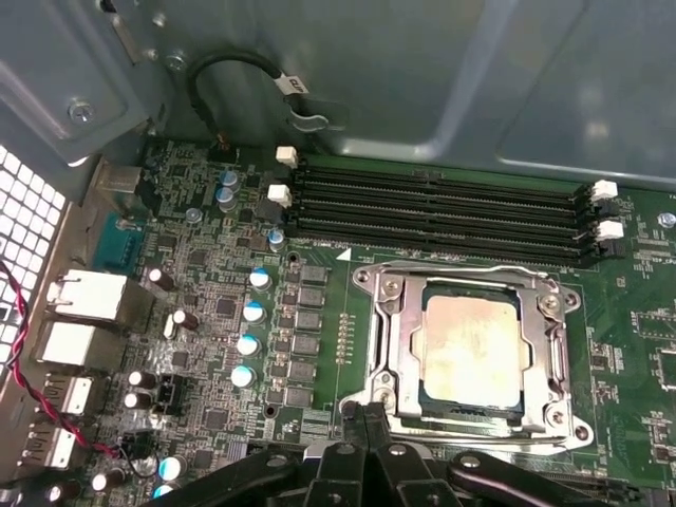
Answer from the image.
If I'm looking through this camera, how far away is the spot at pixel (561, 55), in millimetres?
144 mm

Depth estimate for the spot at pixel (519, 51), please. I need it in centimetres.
14 cm

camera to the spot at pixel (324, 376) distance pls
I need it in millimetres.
173 mm

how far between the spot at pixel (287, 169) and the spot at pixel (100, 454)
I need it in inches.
5 in

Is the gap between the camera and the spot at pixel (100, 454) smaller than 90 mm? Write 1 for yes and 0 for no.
0

